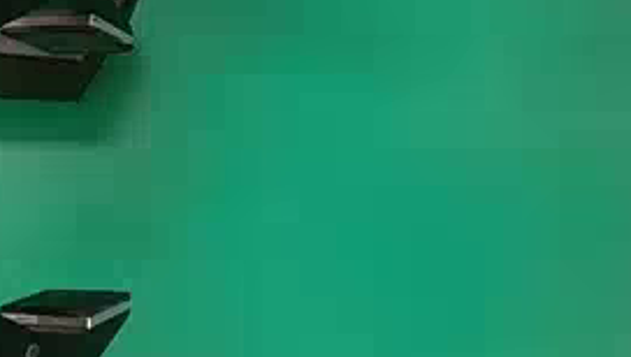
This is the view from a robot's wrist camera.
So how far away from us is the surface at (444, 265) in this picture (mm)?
approx. 333 mm
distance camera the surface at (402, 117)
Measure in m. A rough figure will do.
approx. 0.34 m
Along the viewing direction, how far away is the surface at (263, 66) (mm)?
approx. 291 mm
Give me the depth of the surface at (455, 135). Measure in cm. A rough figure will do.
approx. 36 cm
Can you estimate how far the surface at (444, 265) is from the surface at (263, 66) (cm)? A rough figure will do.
approx. 18 cm
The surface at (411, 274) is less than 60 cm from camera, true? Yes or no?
yes
